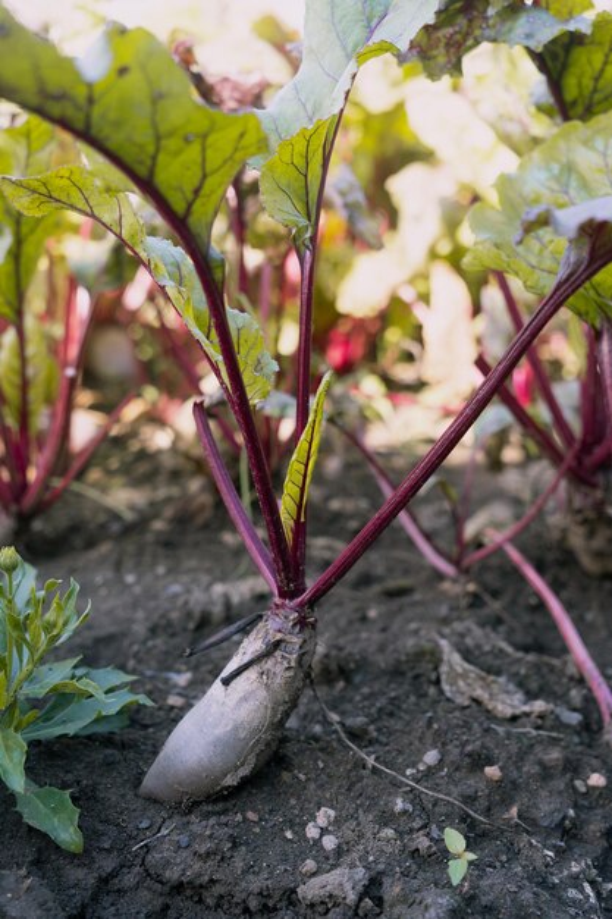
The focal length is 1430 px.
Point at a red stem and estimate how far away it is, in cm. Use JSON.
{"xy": [232, 498], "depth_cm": 58.7}
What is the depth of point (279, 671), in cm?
57.3
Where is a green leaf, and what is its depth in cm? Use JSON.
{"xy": [303, 464], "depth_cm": 54.8}
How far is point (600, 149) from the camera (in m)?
0.61
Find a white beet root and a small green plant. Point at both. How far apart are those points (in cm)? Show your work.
White beet root: at (232, 721), depth ≈ 57.4 cm
Small green plant: at (458, 855), depth ≈ 55.8 cm
Offset in the image plane ≈ 10.2 cm
Depth offset = 57.4 - 55.8 = 1.6 cm
Distance = √(offset in the image plane² + depth offset²) = √(10.2² + 1.6²) = 10.3 cm
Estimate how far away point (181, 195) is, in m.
0.51
